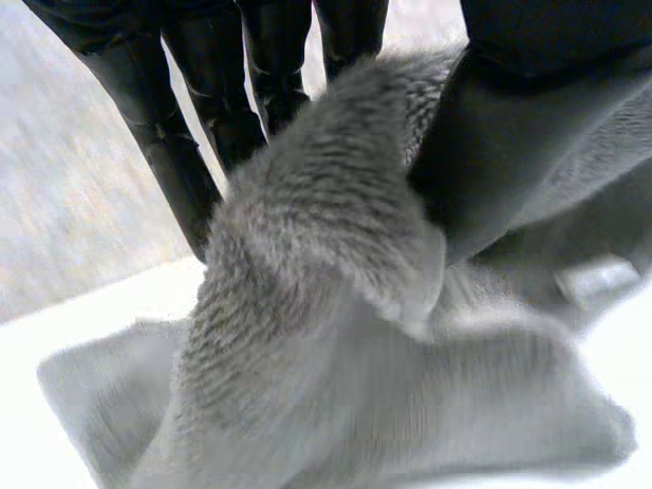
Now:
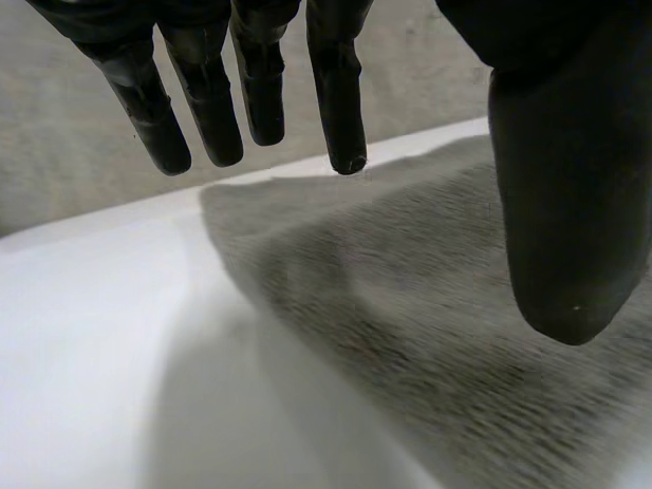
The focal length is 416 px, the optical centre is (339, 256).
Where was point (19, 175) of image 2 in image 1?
out of view
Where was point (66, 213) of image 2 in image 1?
out of view
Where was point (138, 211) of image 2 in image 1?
out of view
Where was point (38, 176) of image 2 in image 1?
out of view
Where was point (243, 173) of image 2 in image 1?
[95, 294]
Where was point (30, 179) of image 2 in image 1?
out of view
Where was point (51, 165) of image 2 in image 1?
out of view
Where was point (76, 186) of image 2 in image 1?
out of view
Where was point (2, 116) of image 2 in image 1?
out of view
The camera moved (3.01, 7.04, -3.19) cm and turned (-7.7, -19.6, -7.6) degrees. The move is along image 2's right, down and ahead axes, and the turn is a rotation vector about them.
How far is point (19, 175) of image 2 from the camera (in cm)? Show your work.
In image 1: out of view, so can't triangulate
Depth by eye ≈ 56.9 cm
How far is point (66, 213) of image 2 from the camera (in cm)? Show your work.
In image 1: out of view, so can't triangulate
Depth by eye ≈ 59.9 cm
